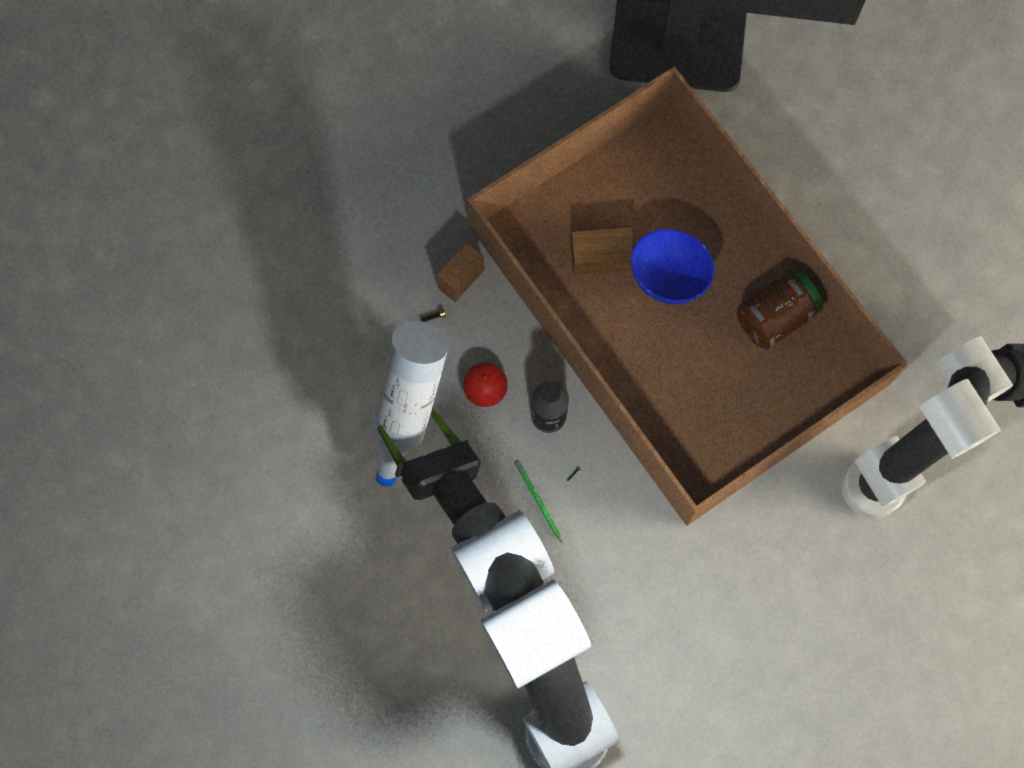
camera to the bottle seen at <549, 406> distance pls

2.37 m.

How far away from the viewer does the block seen at <601, 251> sit?

2.50 m.

Less than 1 m from the camera: is that where the box seen at <460, 272> is? Reply YES or NO.

NO.

Tell me the distance from the viewpoint to the spot at <499, 61>.

2.66 m.

How far away from the viewer does the spot at <570, 716> sit?

2.11 m.

Depth of the spot at <945, 463> from the viewer?

2.48 m.

Camera distance of the spot at <849, 745>?

2.36 m.

How much distance lies between the bottle seen at <549, 406> and the block seen at <601, 251>, point to point?

0.29 m.

